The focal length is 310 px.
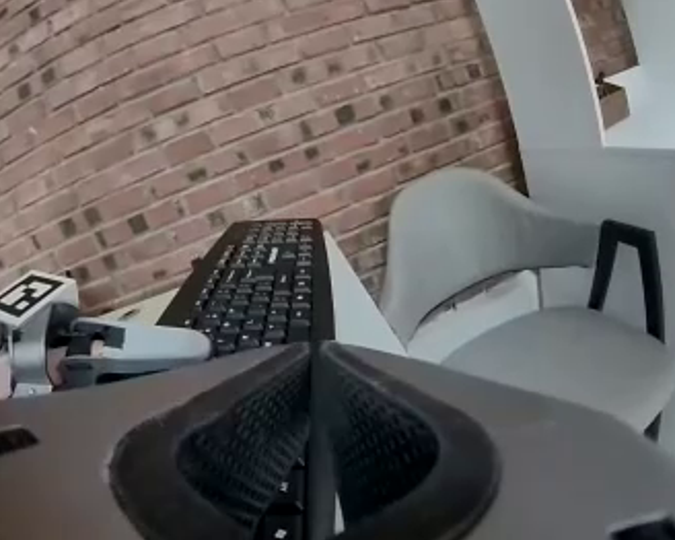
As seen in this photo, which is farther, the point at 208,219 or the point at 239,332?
the point at 208,219

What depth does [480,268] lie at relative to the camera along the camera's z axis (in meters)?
0.707

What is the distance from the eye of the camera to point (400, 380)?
0.089 meters

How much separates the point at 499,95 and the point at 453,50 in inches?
7.25

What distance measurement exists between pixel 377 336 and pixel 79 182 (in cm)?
72.6

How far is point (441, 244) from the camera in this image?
68.6cm

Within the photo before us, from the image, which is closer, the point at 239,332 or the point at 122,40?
the point at 239,332

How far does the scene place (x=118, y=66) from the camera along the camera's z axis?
0.493 m

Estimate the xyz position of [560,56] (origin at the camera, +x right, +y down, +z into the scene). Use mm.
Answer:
(464, -394, 457)

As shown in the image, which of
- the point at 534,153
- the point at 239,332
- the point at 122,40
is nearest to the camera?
the point at 239,332

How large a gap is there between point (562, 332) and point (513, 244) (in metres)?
0.219

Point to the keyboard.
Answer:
(258,275)

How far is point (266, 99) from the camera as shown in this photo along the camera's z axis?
60.0 centimetres

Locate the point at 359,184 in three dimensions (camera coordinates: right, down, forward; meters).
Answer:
(0.053, -0.200, 0.718)

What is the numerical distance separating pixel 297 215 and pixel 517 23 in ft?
2.206

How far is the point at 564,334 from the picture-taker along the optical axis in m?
0.592

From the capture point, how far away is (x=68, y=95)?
486 mm

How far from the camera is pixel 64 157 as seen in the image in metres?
0.537
